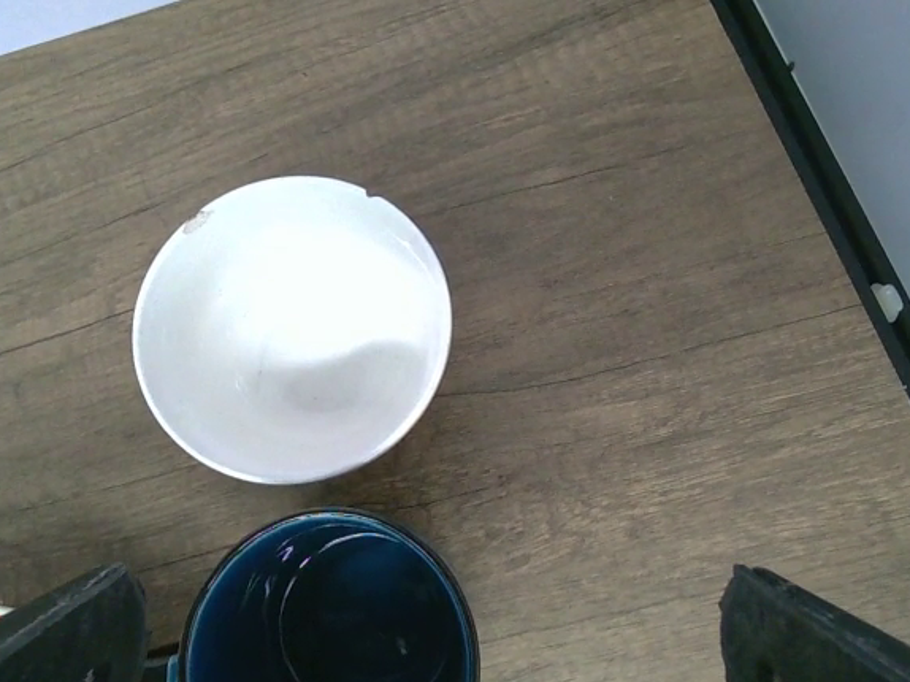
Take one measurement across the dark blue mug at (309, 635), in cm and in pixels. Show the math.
True size: about 8.7 cm
Edges: (183, 635), (474, 635)
Apparent size = 474 - 183 = 291 px
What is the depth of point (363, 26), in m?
0.33
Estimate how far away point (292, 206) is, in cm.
24.6
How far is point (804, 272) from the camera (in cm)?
28.4
